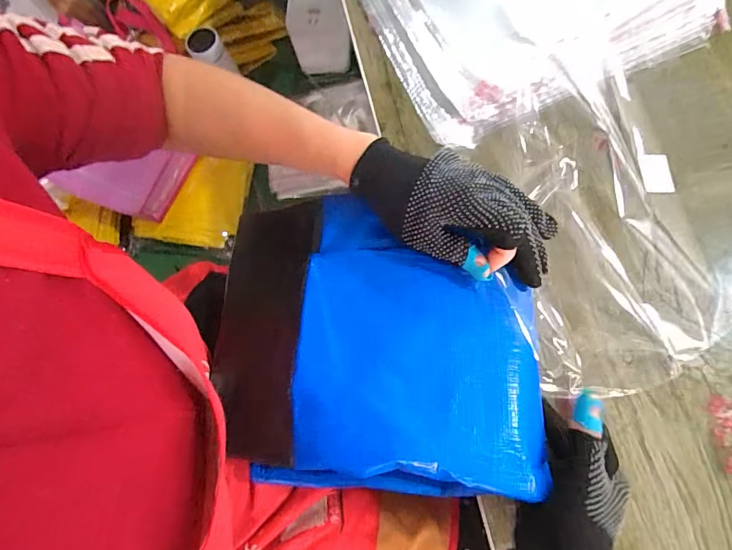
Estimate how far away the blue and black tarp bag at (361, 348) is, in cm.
36.2
